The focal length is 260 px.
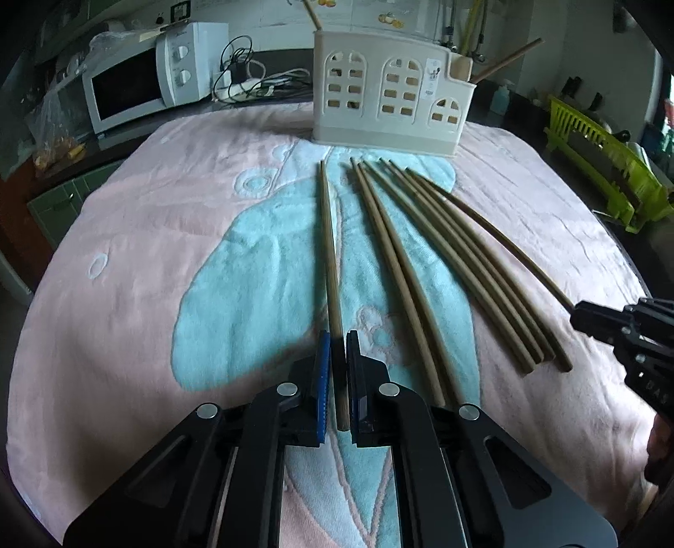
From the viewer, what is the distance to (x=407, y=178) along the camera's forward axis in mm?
235

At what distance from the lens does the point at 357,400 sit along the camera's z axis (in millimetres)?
77

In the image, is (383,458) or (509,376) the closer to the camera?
(383,458)

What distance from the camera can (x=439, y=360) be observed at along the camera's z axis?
0.127m

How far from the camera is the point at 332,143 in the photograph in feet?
0.941

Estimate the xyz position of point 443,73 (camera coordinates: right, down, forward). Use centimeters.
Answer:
(11.6, -22.0, 20.8)

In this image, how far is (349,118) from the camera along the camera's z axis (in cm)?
26.4

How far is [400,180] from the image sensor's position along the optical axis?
233 mm

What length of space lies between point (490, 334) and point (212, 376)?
163mm

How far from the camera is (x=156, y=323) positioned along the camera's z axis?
0.128 m

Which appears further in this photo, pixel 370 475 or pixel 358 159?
pixel 358 159

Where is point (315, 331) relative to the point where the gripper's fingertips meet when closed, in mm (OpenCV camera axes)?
(-13, -3, 7)

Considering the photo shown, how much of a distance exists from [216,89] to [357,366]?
0.753 m

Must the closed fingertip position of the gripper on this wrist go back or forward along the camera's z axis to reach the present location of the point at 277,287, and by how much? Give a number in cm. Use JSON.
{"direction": "forward", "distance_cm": 2.2}

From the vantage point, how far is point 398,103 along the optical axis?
244 mm

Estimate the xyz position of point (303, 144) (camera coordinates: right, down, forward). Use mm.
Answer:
(-43, -151, 281)

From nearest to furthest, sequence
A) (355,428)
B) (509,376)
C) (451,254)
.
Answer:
(355,428) < (509,376) < (451,254)

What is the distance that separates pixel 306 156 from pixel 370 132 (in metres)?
0.083

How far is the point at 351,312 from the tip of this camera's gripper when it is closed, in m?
0.022

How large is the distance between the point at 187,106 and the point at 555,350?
33.28 inches

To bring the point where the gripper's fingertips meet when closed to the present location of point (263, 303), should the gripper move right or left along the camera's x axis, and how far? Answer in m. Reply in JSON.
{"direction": "left", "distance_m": 0.044}

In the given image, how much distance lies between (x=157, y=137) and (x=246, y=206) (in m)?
0.326

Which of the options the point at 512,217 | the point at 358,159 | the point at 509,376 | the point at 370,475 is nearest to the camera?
the point at 370,475

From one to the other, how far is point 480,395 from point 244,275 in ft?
0.516

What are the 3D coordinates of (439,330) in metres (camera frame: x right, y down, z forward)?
(0.056, 0.033, 0.137)

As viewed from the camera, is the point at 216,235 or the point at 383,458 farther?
the point at 216,235

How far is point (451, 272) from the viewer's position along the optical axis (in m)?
0.170
